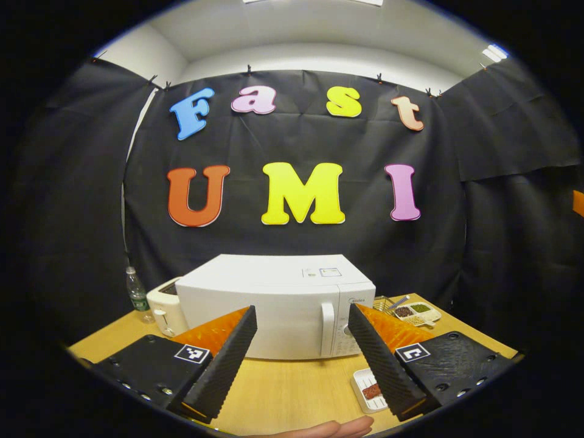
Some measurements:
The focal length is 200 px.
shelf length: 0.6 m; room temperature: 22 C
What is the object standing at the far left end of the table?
A clear plastic bottle

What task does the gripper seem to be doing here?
The open gripper seems to be facing a microwave, perhaps about to open its door.

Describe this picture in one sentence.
A fisheye view shows a two-fingered gripper in front of a white microwave on a wooden table, with colourful letters on a black curtain behind it.

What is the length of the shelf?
0.6 m

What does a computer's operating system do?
It manages the computer's hardware and lets other programs run.

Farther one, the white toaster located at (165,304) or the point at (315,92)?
Looks like the point at (315,92).

